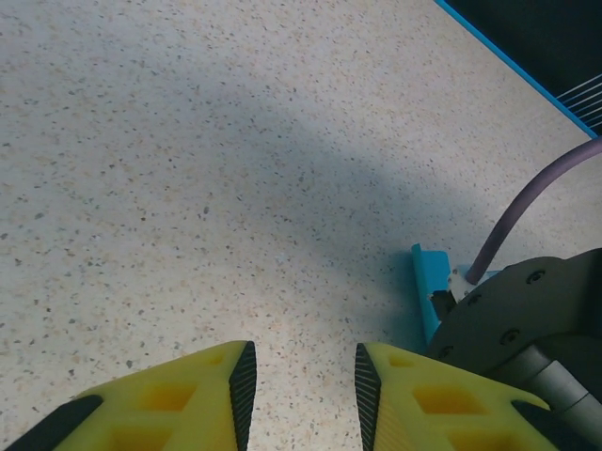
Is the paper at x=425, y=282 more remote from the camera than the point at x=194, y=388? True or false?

True.

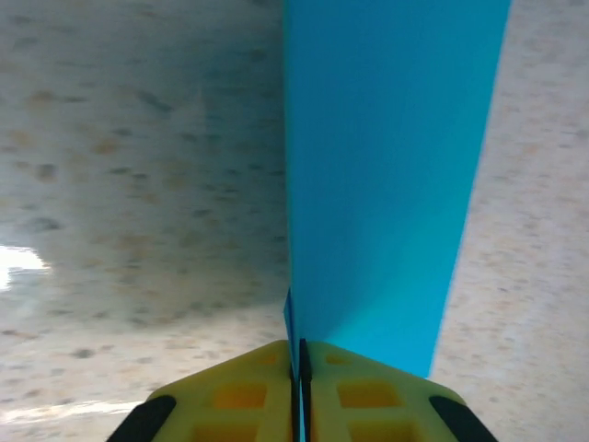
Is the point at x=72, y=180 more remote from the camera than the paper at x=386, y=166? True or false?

False.

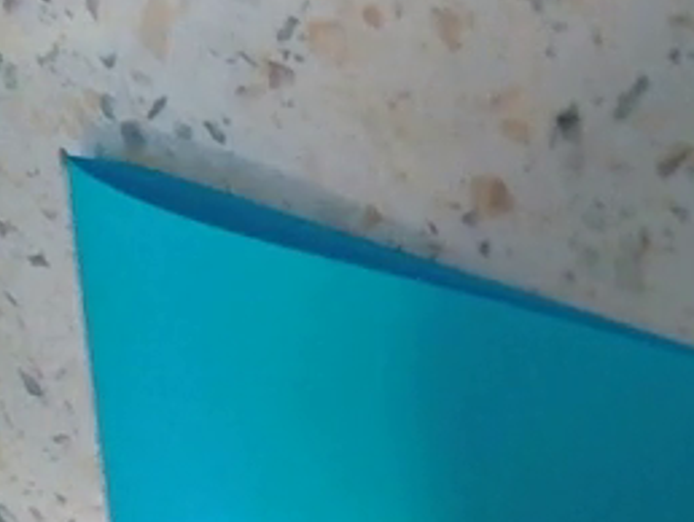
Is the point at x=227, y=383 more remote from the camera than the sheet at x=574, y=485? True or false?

True.

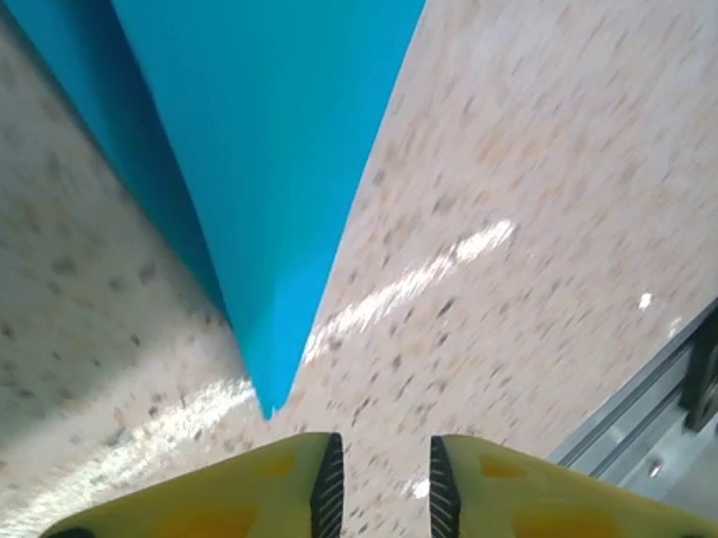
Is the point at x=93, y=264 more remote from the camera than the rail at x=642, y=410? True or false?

False.

